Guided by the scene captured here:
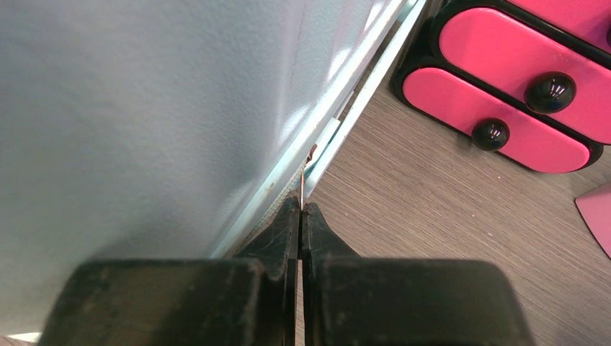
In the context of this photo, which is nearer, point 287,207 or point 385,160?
point 287,207

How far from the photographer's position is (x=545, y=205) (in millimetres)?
308

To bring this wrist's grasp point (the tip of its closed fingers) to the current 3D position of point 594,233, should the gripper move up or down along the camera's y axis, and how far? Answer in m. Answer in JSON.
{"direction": "down", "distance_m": 0.042}

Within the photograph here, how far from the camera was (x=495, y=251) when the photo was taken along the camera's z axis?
27.4 cm

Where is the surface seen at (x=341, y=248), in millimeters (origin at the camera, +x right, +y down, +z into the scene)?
(10, 21, 90)

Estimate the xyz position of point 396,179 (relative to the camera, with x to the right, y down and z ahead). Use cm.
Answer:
(8.0, 0.5, 28.1)

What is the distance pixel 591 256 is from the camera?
0.29 meters

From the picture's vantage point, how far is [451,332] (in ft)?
0.10

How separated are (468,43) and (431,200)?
0.13 metres

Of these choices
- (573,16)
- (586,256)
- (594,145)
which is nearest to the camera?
(573,16)

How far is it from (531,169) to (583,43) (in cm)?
15.1

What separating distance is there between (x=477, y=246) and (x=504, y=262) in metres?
0.03

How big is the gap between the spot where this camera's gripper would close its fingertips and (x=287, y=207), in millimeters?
19

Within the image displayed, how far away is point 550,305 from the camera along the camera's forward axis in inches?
10.43

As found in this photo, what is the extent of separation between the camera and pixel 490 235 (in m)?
0.28

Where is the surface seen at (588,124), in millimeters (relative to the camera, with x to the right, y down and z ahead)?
(224, -39, 246)

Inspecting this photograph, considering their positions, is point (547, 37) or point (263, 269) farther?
point (547, 37)

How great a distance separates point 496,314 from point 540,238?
330mm

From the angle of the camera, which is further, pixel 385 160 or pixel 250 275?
pixel 385 160

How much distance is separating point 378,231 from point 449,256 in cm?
6.6

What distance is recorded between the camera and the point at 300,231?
0.344 ft

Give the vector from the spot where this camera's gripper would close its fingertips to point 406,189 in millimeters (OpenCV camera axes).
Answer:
(92, -3, 130)

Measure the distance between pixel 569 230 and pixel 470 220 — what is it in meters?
0.11

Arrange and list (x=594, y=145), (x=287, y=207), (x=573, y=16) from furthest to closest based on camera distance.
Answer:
(x=594, y=145)
(x=573, y=16)
(x=287, y=207)

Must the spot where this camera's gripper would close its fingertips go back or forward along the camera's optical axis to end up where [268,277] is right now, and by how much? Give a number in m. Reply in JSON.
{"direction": "back", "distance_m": 0.109}

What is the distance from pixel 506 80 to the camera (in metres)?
0.25

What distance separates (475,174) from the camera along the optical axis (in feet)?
1.00
